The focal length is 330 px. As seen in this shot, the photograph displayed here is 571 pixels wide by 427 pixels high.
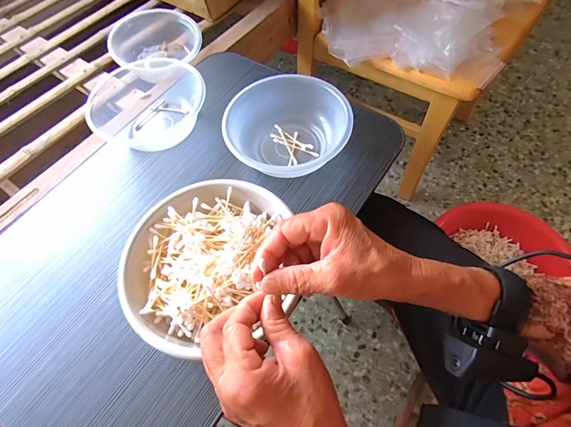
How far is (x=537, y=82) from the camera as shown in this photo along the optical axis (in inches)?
46.13

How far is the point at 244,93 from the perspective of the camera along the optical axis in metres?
0.473

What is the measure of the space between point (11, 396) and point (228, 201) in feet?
1.019

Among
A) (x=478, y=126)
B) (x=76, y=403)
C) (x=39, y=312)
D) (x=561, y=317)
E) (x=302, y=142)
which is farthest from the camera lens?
(x=478, y=126)

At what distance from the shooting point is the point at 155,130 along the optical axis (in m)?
0.527

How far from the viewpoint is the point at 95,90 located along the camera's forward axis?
2.108ft

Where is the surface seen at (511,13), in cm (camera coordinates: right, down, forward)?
(45.9, -40.6, 67.7)

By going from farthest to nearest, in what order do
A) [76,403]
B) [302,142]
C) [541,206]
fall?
[541,206] → [302,142] → [76,403]

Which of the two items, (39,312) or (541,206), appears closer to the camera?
(39,312)

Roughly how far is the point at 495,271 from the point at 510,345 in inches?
2.31

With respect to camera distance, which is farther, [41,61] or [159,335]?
[41,61]

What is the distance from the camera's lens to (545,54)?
1214 mm

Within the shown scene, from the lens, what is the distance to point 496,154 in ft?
3.445

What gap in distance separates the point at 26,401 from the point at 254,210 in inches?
12.46

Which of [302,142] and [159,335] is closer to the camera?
[159,335]

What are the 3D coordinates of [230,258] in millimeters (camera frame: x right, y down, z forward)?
(-56, 46, 343)

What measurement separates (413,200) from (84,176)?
0.837 metres

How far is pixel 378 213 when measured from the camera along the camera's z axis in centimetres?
48.4

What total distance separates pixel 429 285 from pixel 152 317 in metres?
0.264

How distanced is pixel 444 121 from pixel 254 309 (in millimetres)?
649

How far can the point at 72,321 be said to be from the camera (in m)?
0.393

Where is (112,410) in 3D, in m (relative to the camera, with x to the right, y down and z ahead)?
(-0.180, 0.205, 0.346)

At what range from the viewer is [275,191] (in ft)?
1.490
